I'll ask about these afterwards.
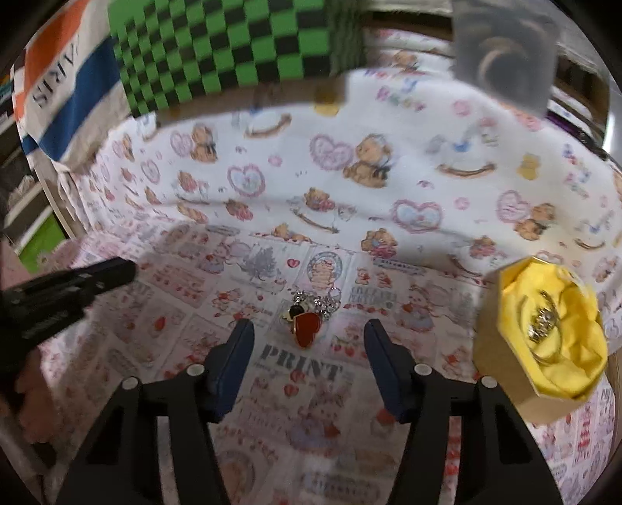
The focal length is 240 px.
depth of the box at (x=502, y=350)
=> 9.6 centimetres
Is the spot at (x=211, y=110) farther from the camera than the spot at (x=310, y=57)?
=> Yes
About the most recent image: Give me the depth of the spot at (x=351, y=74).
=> 10.2 centimetres
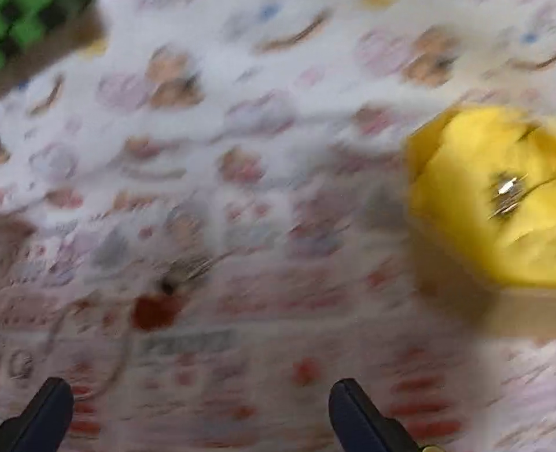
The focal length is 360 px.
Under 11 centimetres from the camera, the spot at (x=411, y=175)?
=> No
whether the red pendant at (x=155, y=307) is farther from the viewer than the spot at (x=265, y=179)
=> No
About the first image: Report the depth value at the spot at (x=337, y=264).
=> 19.1 centimetres
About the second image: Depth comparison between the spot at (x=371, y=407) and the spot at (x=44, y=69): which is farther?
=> The spot at (x=44, y=69)
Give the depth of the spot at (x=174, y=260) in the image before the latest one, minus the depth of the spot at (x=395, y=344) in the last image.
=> 6.0 centimetres
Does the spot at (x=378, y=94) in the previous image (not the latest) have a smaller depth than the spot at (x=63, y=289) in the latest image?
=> Yes
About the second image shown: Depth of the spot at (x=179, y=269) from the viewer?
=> 19.5 centimetres
